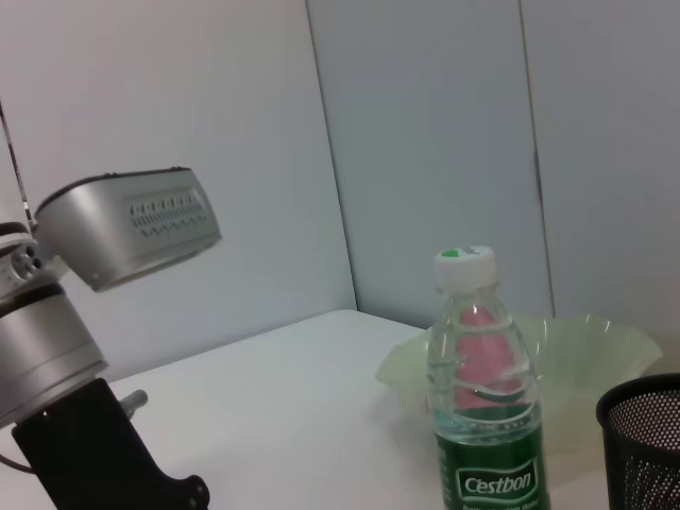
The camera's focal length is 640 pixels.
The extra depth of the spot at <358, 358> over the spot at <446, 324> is 40.1 centimetres.
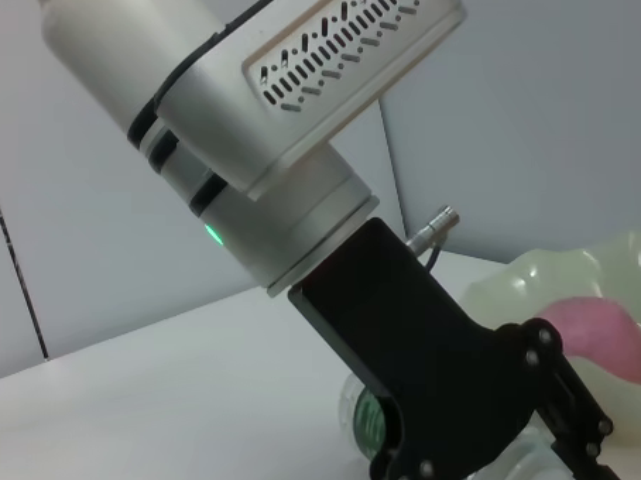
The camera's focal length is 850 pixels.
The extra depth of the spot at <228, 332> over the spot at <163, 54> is 45.1 centimetres.
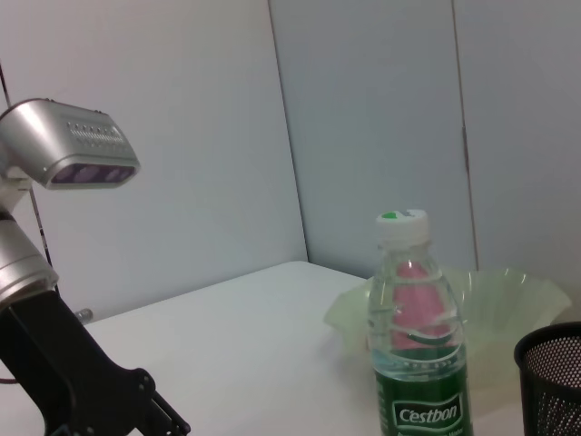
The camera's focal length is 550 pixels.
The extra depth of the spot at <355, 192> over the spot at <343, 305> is 25.5 centimetres.
